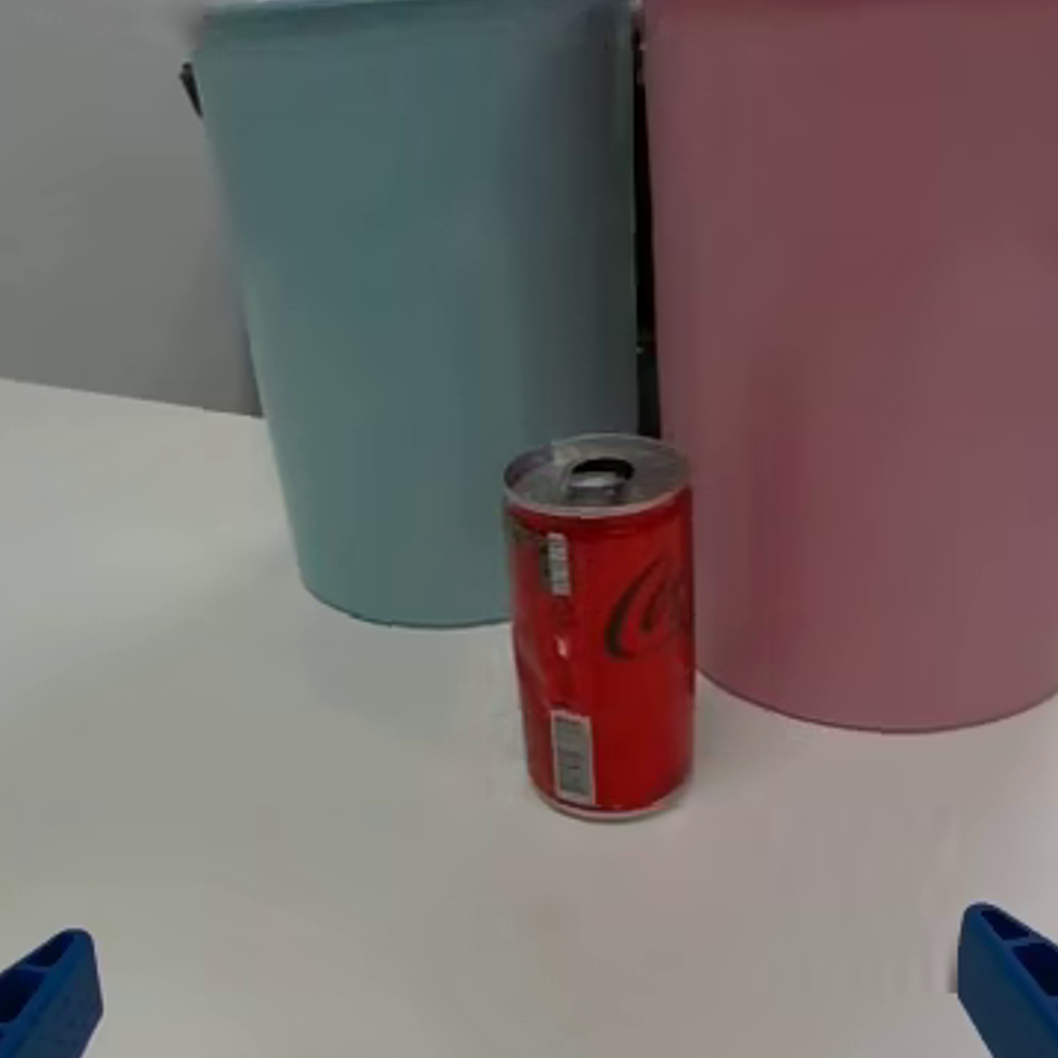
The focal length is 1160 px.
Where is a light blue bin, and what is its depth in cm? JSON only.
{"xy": [428, 246], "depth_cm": 37.8}
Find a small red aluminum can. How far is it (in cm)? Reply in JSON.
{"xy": [605, 632], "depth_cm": 31.1}
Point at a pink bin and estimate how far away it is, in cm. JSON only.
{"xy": [909, 284], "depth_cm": 30.1}
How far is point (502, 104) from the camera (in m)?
0.36
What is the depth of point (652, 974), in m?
0.29
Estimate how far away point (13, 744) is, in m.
0.41
